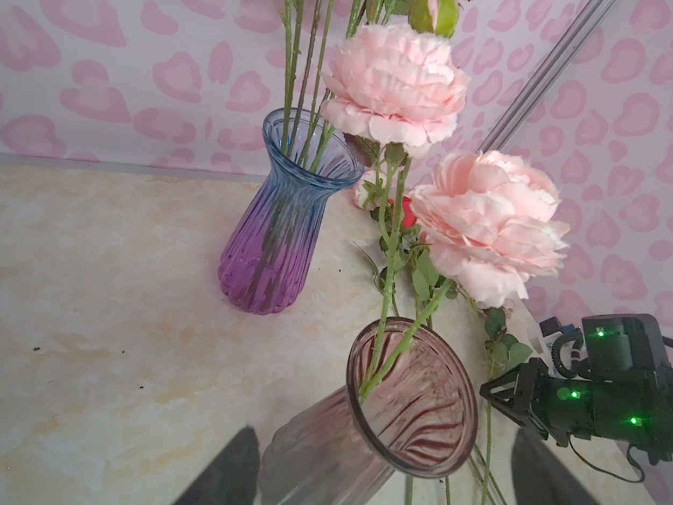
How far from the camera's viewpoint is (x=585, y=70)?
0.641 meters

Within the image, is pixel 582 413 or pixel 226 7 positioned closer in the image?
pixel 582 413

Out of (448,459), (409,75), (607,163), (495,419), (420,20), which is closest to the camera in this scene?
(409,75)

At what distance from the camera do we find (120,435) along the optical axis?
35.0 cm

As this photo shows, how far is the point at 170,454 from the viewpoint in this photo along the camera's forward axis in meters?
0.354

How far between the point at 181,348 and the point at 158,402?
5.5 cm

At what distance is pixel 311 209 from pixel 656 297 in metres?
0.629

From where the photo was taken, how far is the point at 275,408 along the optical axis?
41.1 centimetres

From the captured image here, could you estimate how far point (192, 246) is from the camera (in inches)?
19.58

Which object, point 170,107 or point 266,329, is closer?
point 266,329

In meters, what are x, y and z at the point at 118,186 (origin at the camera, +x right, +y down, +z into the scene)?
(-0.277, -0.081, 0.509)

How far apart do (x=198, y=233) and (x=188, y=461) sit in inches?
10.27

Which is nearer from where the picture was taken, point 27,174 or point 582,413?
point 582,413

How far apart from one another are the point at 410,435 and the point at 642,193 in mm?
626

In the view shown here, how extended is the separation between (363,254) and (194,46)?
36.0 cm

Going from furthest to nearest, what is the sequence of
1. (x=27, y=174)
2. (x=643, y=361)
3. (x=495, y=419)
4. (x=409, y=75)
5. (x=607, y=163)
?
(x=607, y=163), (x=495, y=419), (x=27, y=174), (x=643, y=361), (x=409, y=75)

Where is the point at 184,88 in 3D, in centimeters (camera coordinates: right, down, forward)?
(-19.7, -20.4, 50.5)

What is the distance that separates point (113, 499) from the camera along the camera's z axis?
0.323 m

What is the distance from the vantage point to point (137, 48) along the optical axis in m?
0.452

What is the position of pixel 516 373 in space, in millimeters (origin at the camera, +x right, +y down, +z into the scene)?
(244, 152, 465)

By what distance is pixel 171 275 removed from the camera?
0.461m

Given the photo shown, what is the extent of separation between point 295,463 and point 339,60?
281 millimetres

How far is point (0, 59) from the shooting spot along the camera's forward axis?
0.422 m
